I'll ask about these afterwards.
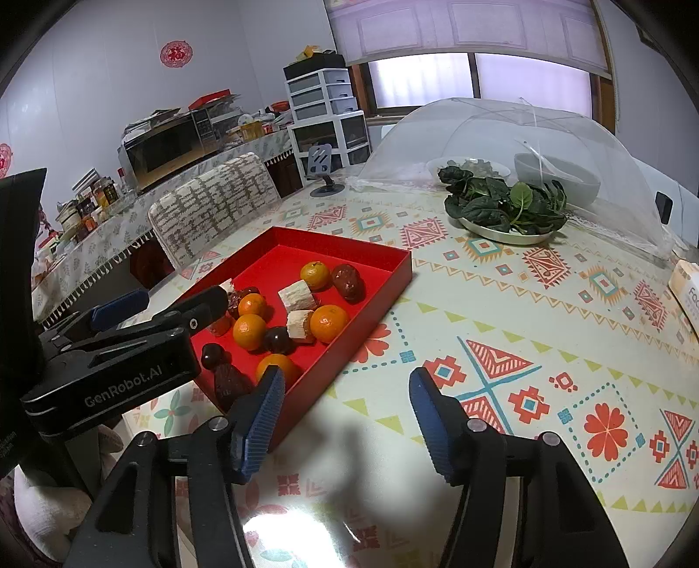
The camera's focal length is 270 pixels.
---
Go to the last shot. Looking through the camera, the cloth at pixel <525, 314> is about 22.6 centimetres away.
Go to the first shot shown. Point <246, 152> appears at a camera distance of 126.2 centimetres.
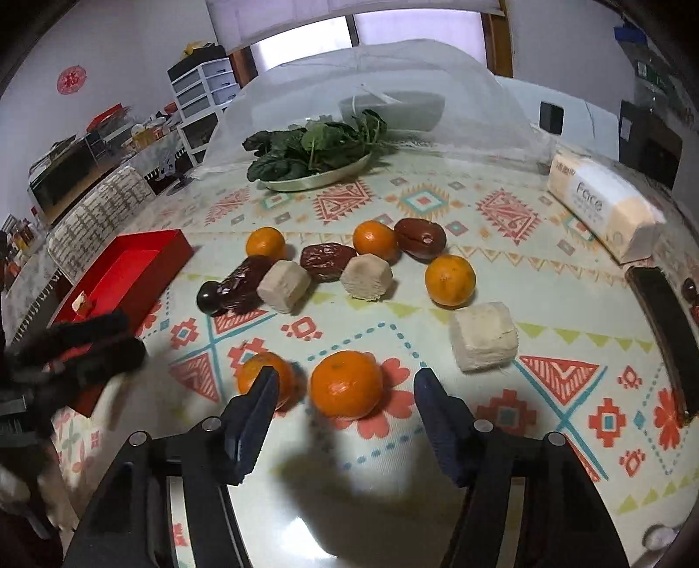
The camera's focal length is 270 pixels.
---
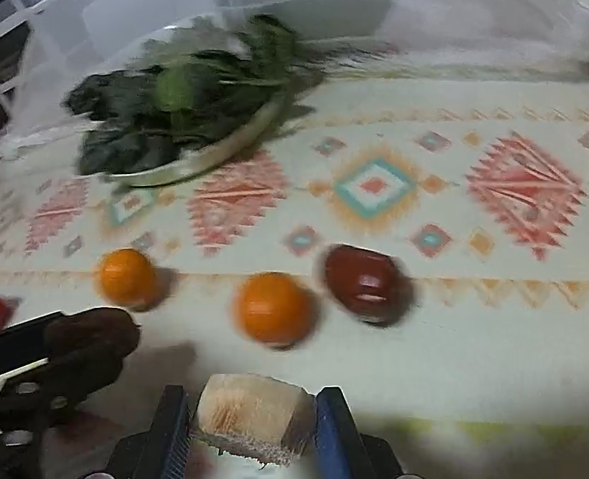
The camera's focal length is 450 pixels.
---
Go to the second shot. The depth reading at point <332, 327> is 18.0 centimetres.
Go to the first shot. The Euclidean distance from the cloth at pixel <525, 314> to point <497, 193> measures 18.2 centimetres.
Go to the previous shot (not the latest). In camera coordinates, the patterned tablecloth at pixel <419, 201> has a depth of 26.1 centimetres.
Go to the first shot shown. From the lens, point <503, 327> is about 22.2 centimetres away.
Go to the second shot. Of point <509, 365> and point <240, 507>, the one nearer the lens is point <240, 507>.
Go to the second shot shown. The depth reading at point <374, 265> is 16.8 centimetres.
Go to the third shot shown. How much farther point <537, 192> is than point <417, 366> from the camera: 4.9 centimetres.
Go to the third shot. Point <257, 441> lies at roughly 10.3 centimetres from the camera.
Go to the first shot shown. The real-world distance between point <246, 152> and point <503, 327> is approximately 152.3 centimetres.
